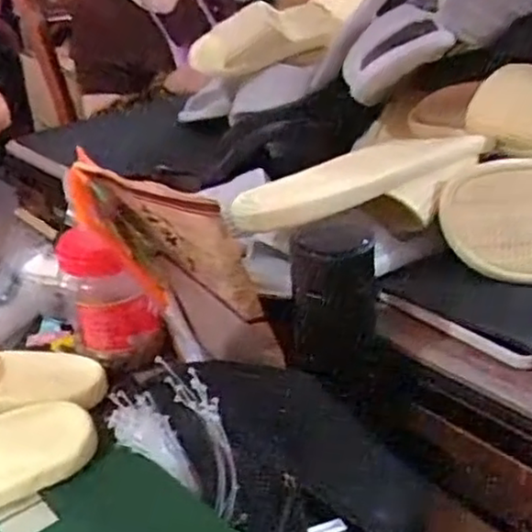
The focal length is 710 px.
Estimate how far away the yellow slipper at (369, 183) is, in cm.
63.0
